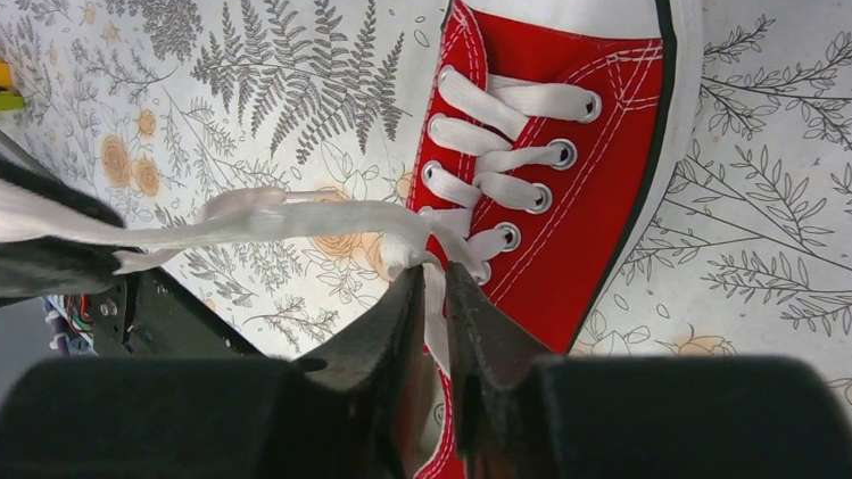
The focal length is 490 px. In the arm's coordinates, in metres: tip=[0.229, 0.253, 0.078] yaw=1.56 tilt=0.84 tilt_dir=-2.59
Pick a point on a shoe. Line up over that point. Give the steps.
Shoe: at (557, 129)
Spot straight below the gripper: (437, 270)
Offset right in the image: about 0.028 m
Offset up in the image: about 0.042 m
Image right, in the arm's axes = (cos(yaw), sin(yaw)) = (cos(1.56), sin(1.56)) = (0.011, 1.000)
Image up, in the arm's axes = (-sin(yaw), cos(yaw)) = (-1.000, 0.011)
Move = offset right * image right + offset up * image up = 0.028 * (0.011, 1.000) + 0.042 * (-1.000, 0.011) = (-0.042, 0.028) m
Goal = tip + move = (0.229, 0.253) + (-0.042, 0.028) = (0.187, 0.281) m
Length of the move = sqrt((-0.042)^2 + 0.028^2) = 0.050 m
Lined up before the move (within 0.02 m)? 0.050 >= 0.02, so no
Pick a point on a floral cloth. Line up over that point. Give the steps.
Floral cloth: at (220, 55)
Spot straight below the gripper: (437, 270)
Offset right in the image: about -0.189 m
Offset up in the image: about 0.083 m
Image right, in the arm's axes = (cos(yaw), sin(yaw)) = (cos(1.56), sin(1.56)) = (0.011, 1.000)
Image up, in the arm's axes = (-sin(yaw), cos(yaw)) = (-1.000, 0.011)
Move = offset right * image right + offset up * image up = -0.189 * (0.011, 1.000) + 0.083 * (-1.000, 0.011) = (-0.085, -0.188) m
Goal = tip + move = (0.229, 0.253) + (-0.085, -0.188) = (0.144, 0.065) m
Length of the move = sqrt((-0.085)^2 + (-0.188)^2) = 0.206 m
Lined up before the move (within 0.02 m)? 0.206 >= 0.02, so no
